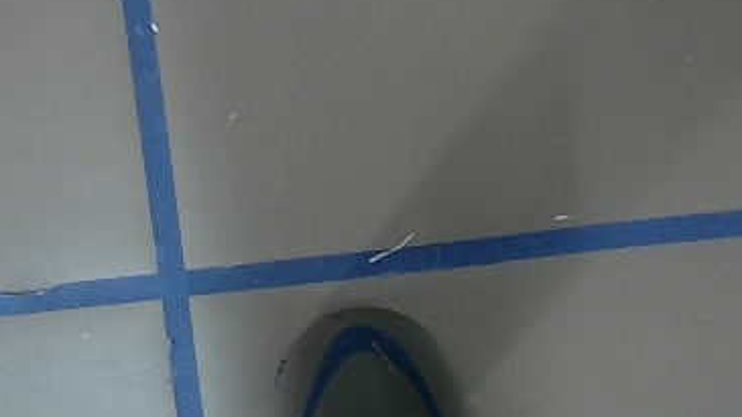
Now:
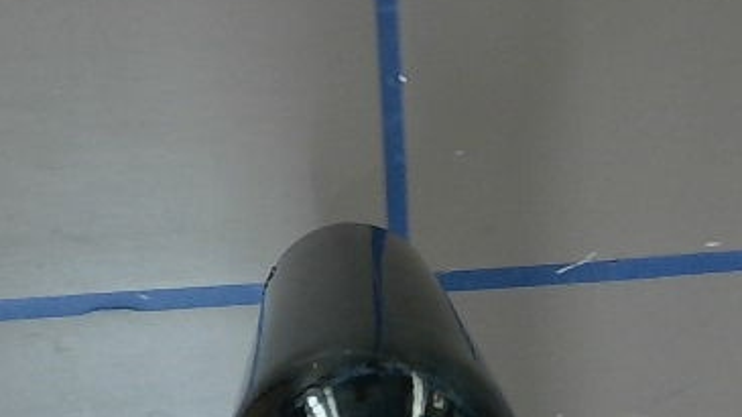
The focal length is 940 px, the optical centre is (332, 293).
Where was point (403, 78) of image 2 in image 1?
[155, 27]
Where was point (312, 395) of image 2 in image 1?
moved
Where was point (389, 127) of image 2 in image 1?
[142, 88]
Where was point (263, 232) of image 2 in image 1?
out of view
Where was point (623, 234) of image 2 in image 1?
[448, 211]
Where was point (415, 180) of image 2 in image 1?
[182, 152]
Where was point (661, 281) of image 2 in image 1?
[502, 268]
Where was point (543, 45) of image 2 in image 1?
out of view
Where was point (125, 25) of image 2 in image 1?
out of view
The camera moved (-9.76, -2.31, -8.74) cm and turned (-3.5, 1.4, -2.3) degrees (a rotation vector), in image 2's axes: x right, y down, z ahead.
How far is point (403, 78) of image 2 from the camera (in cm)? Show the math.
Match in image 1: (155, 27)
Lens distortion: small
Corrected for the turn = (155, 27) rotated by (3.5, -1.4, 2.3) degrees = (140, -45)
Disparity in x = 140 - 403 = -263 px
Pixels from centre = 140 - 332 = -192 px
Depth = (focal length * move right - pixels from centre * move ahead) / disparity = (940 * (-9.76) - (-192) * (-8.74)) / (-263) = (-9174.4 - 1678.08) / (-263) = -10852.48 / (-263) = 41.3 cm
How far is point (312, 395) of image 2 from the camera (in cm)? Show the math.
Match in image 1: it moved, so can't triangulate
Depth by eye: about 19.9 cm
